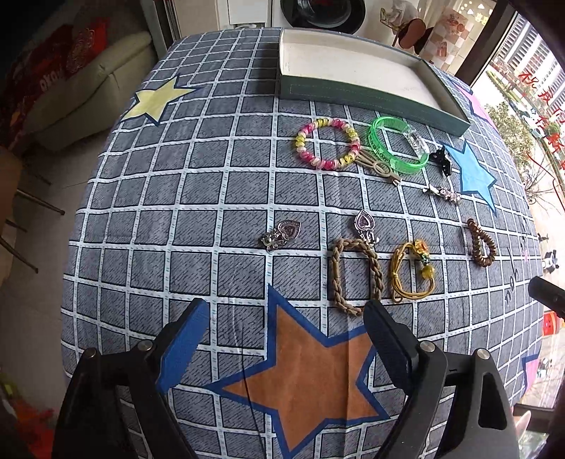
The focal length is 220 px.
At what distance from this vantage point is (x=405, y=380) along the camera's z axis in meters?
0.06

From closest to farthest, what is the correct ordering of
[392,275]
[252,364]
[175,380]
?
[175,380] < [252,364] < [392,275]

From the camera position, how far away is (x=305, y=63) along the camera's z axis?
0.825ft

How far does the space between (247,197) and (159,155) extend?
118mm

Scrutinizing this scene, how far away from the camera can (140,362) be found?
0.06m

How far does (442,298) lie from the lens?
0.548ft

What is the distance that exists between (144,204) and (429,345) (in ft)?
0.78

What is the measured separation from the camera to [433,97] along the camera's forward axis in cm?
25.8

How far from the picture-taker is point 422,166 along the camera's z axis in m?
0.19

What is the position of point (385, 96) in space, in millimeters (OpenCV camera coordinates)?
(122, -176, 201)

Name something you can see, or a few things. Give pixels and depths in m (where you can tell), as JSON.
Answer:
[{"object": "braided tan rope bracelet", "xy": [353, 275]}, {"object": "shallow green-walled tray", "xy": [353, 94], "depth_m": 0.207}]

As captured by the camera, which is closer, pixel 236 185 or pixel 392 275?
pixel 392 275

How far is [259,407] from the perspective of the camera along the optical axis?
13.6cm

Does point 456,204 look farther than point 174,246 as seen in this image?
Yes

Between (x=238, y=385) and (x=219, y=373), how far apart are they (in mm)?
18

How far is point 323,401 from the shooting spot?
14.0 centimetres

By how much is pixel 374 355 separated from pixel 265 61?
405mm

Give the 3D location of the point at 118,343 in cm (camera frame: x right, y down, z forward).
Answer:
(-15.3, 9.4, 14.1)
